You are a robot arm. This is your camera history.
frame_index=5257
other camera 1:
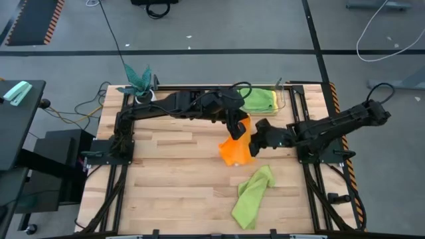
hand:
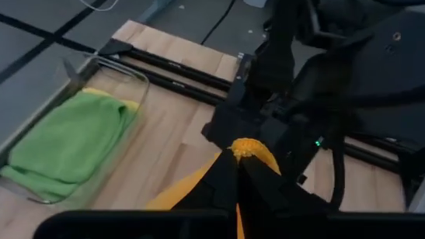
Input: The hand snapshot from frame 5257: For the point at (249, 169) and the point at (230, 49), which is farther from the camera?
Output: the point at (230, 49)
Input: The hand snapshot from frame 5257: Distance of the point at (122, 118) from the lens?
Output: 45 cm
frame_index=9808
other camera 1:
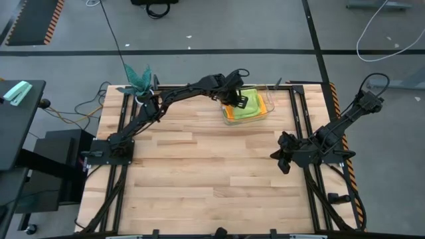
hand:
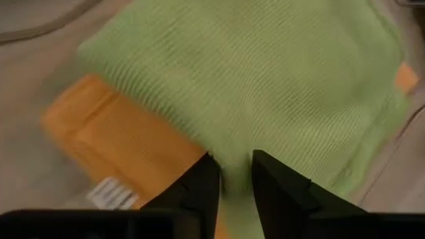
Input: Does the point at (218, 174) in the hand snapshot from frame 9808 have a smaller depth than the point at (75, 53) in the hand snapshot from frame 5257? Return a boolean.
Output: true
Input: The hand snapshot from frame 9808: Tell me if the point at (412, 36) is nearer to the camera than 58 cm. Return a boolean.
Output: true
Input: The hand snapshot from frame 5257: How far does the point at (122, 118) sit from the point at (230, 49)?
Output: 175 cm
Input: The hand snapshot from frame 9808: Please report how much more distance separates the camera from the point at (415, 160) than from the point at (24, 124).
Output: 13 cm
